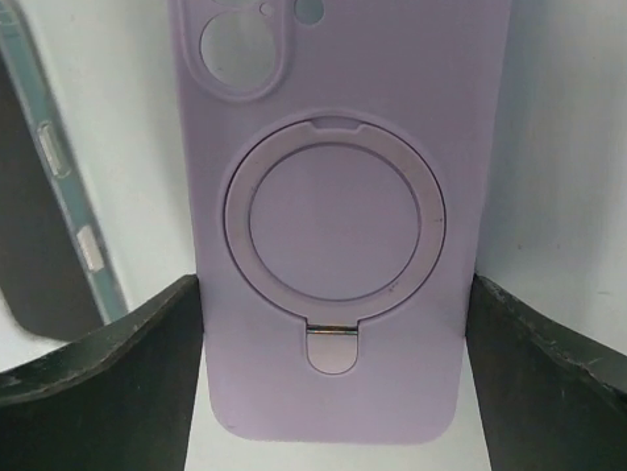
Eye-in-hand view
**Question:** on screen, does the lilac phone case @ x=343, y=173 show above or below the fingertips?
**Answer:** above

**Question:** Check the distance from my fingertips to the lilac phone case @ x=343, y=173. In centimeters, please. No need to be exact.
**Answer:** 4 centimeters

